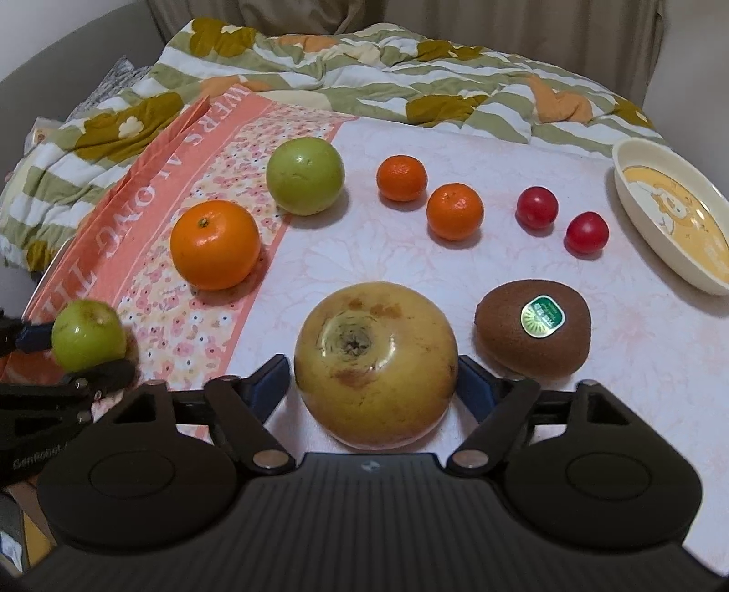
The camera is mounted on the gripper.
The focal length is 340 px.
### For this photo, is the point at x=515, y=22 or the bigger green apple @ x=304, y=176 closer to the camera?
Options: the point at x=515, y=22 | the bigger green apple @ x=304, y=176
the bigger green apple @ x=304, y=176

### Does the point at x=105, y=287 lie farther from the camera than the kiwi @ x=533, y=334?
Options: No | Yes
Yes

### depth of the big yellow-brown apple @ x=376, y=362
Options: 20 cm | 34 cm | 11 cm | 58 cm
11 cm

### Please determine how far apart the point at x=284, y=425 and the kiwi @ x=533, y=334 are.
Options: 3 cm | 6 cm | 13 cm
13 cm

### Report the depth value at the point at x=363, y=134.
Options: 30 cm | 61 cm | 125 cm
30 cm

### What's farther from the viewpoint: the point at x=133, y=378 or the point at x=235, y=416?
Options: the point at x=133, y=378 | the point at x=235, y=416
the point at x=133, y=378

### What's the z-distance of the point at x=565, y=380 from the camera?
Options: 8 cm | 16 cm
16 cm

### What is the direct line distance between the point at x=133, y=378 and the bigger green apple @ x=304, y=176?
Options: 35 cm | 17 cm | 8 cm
17 cm

